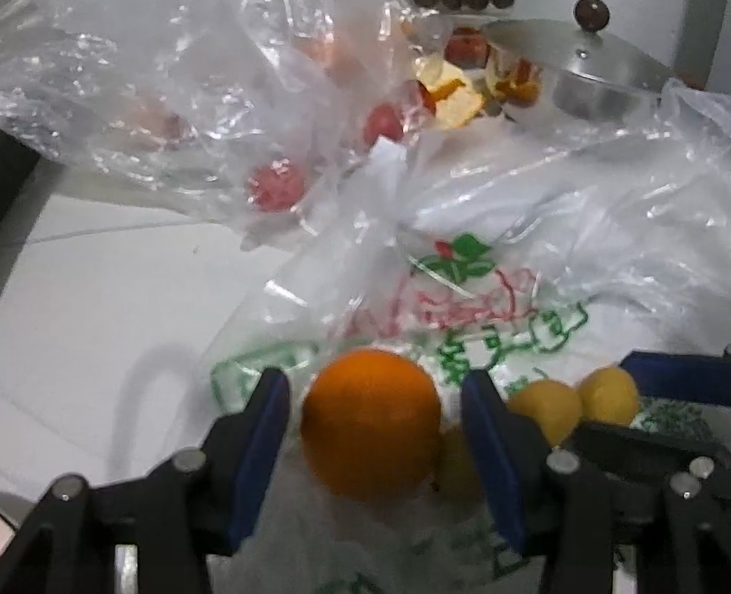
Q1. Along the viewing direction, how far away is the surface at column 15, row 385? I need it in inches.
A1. The camera is 6.0 inches from the surface at column 15, row 385.

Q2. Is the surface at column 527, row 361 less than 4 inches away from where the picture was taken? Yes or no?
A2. No

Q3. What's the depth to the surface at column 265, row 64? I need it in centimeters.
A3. The depth is 17.5 centimeters.

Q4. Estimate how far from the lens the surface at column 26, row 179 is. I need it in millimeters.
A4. Somewhere near 274 millimeters.

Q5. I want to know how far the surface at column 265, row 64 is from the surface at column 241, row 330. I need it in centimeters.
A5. About 12.2 centimeters.

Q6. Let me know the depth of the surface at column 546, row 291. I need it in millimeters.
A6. Its depth is about 165 millimeters.

